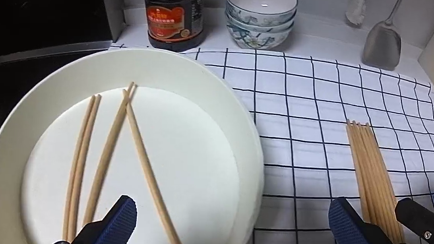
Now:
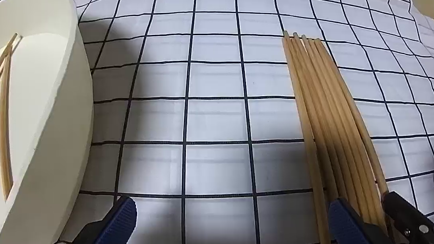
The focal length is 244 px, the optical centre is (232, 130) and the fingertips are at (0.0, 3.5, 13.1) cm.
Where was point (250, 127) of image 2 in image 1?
[331, 189]
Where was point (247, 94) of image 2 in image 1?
[328, 166]
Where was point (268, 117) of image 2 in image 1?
[340, 182]
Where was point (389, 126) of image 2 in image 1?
[407, 188]
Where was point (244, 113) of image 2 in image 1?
[327, 180]
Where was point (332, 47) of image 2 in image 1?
[376, 132]
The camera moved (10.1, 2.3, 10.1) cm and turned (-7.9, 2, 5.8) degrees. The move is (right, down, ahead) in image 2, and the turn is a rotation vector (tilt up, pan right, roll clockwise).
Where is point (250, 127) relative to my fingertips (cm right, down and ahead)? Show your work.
In image 1: (331, 189)
Lens distortion: too large to triangulate
Depth by eye ~ 18.2 cm
Right of the camera = (x - centre x) * depth / focal length = (250 - 232) * 18.2 / 244 = 1.3 cm
Down from the camera = (y - centre y) * depth / focal length = (127 - 130) * 18.2 / 244 = -0.2 cm
Offset = (right, down, depth) - fingertips = (1.3, -0.2, 18.2) - (0.0, 3.5, 13.1) = (1.3, -3.7, 5.1) cm
Between the fingers? no
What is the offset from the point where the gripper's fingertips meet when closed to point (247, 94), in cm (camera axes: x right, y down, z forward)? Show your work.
In image 1: (328, 166)
Lens distortion: too large to triangulate
Depth by eye ~ 19.6 cm
Right of the camera = (x - centre x) * depth / focal length = (247 - 232) * 19.6 / 244 = 1.2 cm
Down from the camera = (y - centre y) * depth / focal length = (94 - 130) * 19.6 / 244 = -2.9 cm
Offset = (right, down, depth) - fingertips = (1.2, -2.9, 19.6) - (0.0, 3.5, 13.1) = (1.2, -6.4, 6.5) cm
Between the fingers? no
